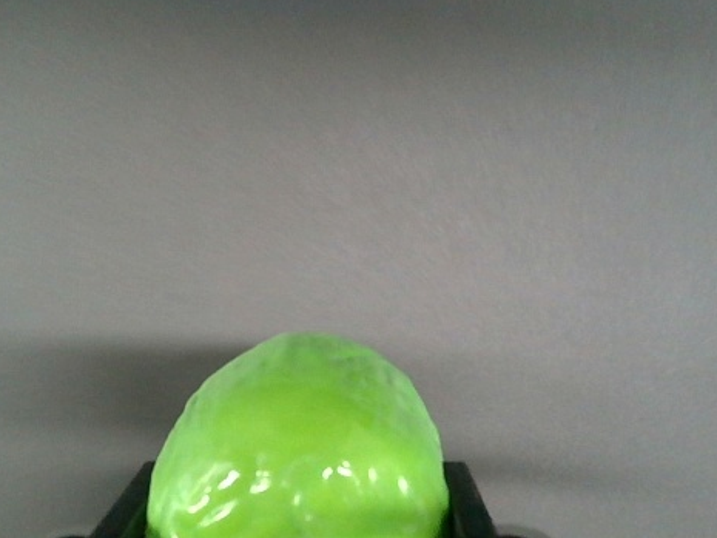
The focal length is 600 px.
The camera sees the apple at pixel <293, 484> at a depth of 11.5 centimetres.
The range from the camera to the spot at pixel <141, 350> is 22.6 centimetres.
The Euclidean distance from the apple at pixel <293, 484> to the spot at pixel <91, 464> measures 14.8 centimetres.
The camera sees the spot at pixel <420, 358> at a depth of 23.3 centimetres.
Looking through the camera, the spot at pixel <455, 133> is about 23.2 centimetres away.
